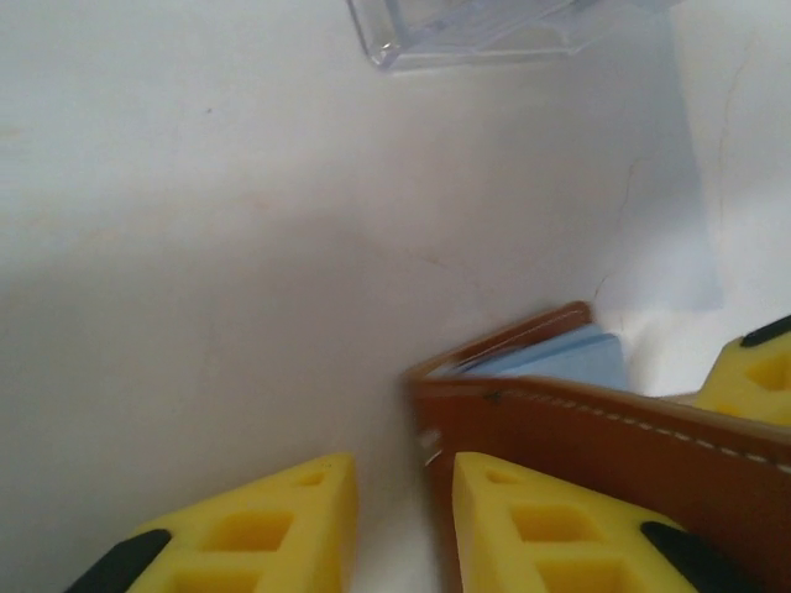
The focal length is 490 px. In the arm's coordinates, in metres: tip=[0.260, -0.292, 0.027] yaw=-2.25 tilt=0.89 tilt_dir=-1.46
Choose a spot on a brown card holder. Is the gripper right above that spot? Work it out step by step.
Brown card holder: at (710, 470)
Spot straight below the gripper: (364, 466)
Error right in the picture ≈ 0.005 m
Error up in the picture ≈ 0.008 m
Picture right, in the arm's axes = (cos(yaw), sin(yaw)) = (cos(-2.25), sin(-2.25)) = (-0.628, -0.778)
Picture up, in the arm's axes = (-sin(yaw), cos(yaw)) = (0.778, -0.628)
Move = error right × picture right + error up × picture up = 0.005 × (-0.628, -0.778) + 0.008 × (0.778, -0.628) = (0.003, -0.009) m
New position = tip + move = (0.260, -0.292) + (0.003, -0.009) = (0.263, -0.301) m
Length of the move = √(0.003² + (-0.009)²) = 0.009 m
Lined up (within 0.02 m)? 0.009 < 0.02, so yes
